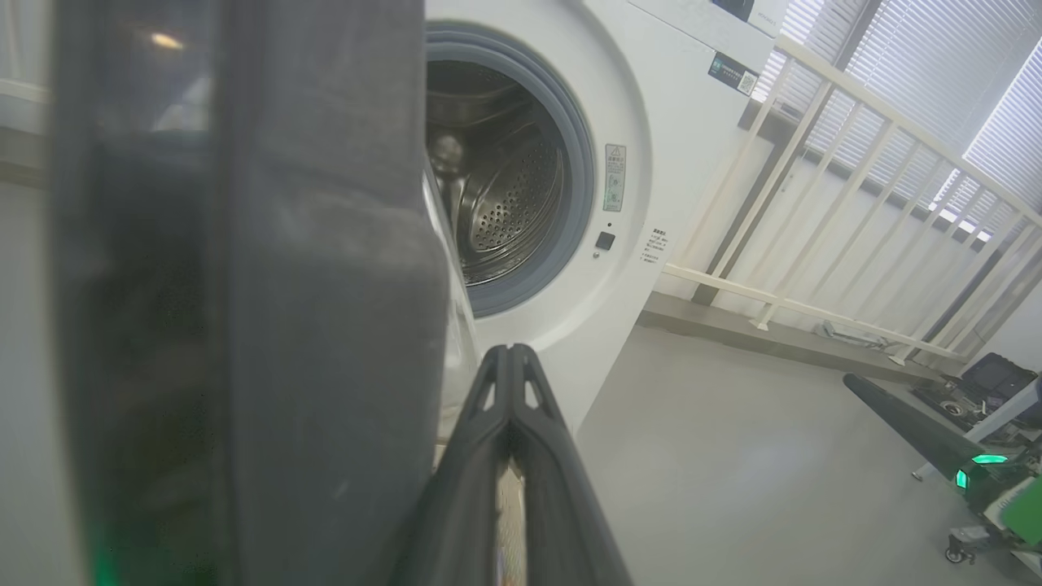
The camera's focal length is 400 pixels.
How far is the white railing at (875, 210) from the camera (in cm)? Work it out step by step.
True span ~ 72.9 cm
Endpoints: (813, 317), (922, 130)
Span in pixels = sqrt((922 - 813)**2 + (317 - 130)**2) = 216 px
Distance from the camera = focal length * true span / span in pixels = 400 * 72.9 / 216 = 135.0 cm
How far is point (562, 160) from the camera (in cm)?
46.6
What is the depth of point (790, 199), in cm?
136.3
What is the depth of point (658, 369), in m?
1.172
